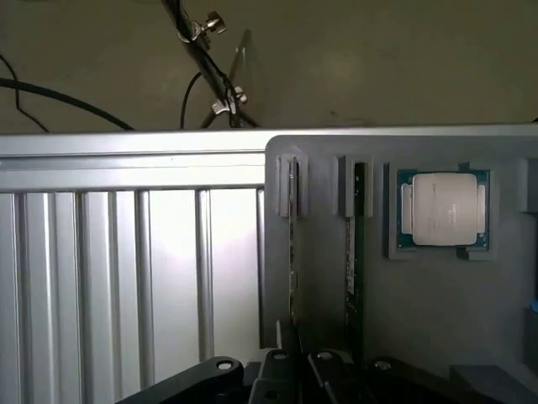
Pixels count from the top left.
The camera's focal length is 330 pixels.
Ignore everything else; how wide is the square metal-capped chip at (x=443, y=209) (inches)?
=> 2.0 inches
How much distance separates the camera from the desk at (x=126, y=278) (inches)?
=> 8.5 inches
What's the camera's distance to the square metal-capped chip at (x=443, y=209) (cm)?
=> 19.0 centimetres
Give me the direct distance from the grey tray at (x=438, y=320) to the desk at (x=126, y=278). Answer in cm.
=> 20.1 centimetres
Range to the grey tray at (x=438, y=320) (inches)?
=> 8.1 inches
